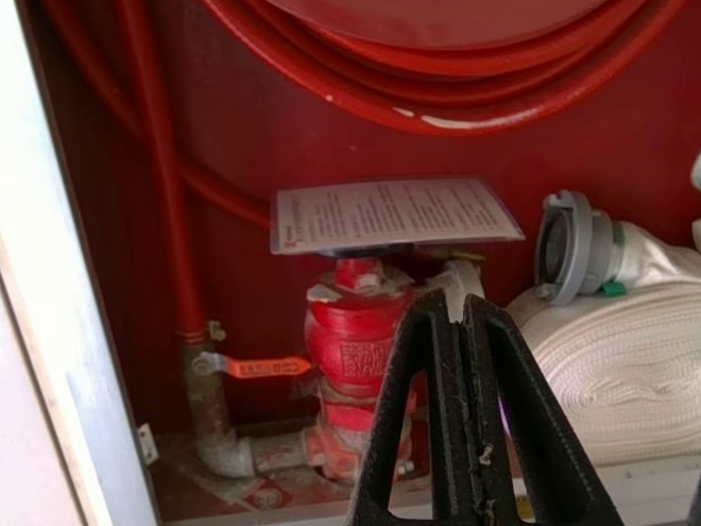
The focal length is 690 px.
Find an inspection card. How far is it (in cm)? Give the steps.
Location: (388, 214)
Edges: (272, 221), (503, 206)
Apparent size = √((503 - 272)² + (221 - 206)²) = 231 px
Real size ≈ 19.7 cm
Depth = focal length × real size / apparent size = 690 × 19.7 / 231 = 58.8 cm
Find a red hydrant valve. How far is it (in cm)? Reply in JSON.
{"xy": [351, 343], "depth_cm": 61.1}
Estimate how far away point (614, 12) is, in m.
0.47
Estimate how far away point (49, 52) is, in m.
0.54
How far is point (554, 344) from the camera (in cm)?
65.5
